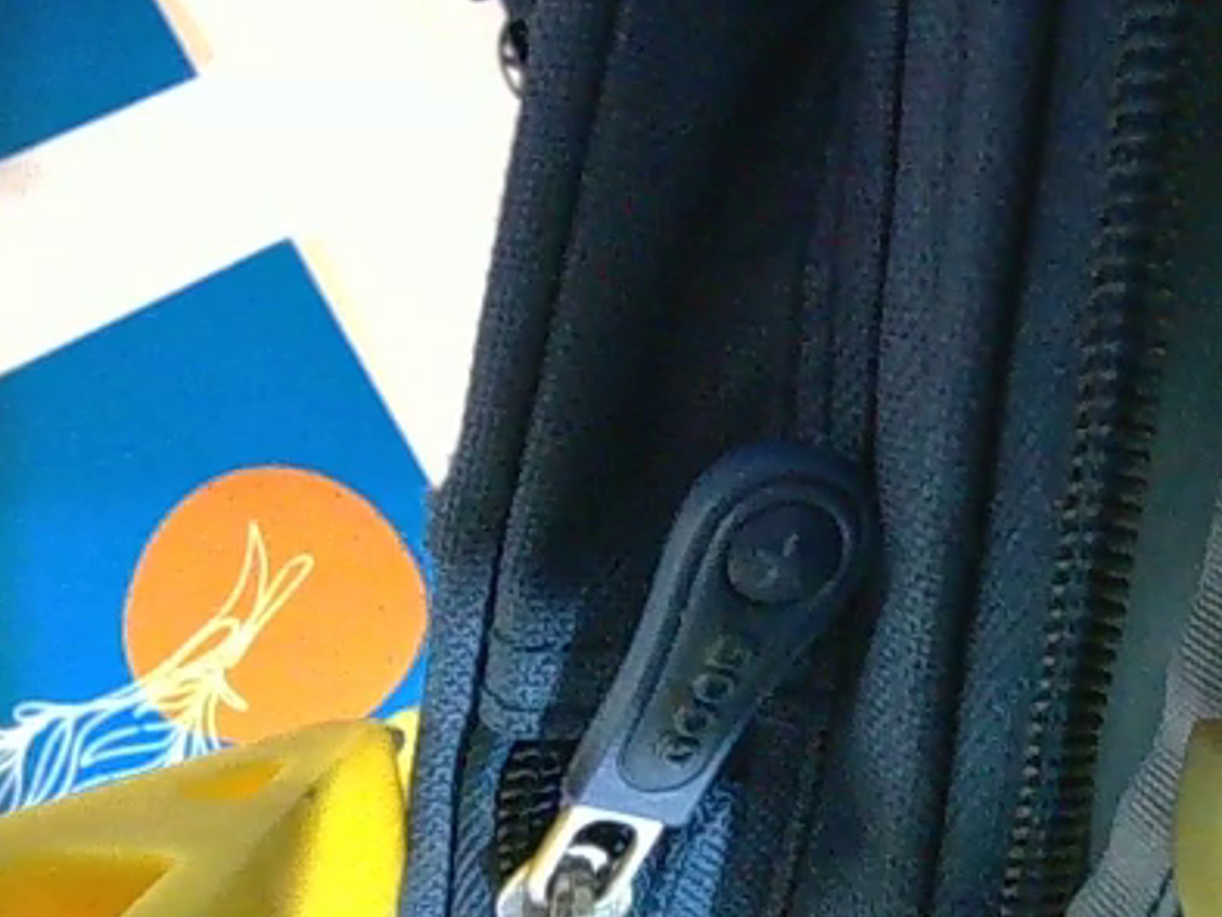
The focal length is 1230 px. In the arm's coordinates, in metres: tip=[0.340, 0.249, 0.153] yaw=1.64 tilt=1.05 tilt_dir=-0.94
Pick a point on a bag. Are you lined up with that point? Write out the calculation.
Bag: pixel (1136, 237)
Spot straight below the gripper: (969, 661)
Offset right in the picture ≈ -0.010 m, ignoring height (the point only appears right of the landing spot because of the viewpoint)
Offset up in the picture ≈ 0.033 m
Picture right, in the arm's axes = (cos(yaw), sin(yaw)) = (cos(1.64), sin(1.64)) = (-0.069, 0.998)
Picture up, in the arm's axes = (-sin(yaw), cos(yaw)) = (-0.998, -0.069)
Move = offset right * picture right + offset up * picture up = -0.010 * (-0.069, 0.998) + 0.033 * (-0.998, -0.069) = (-0.032, -0.012) m
Goal = tip + move = (0.340, 0.249) + (-0.032, -0.012) = (0.308, 0.237) m
Length of the move = sqrt((-0.032)^2 + (-0.012)^2) = 0.034 m
Lined up (within 0.02 m)? 0.034 >= 0.02, so no
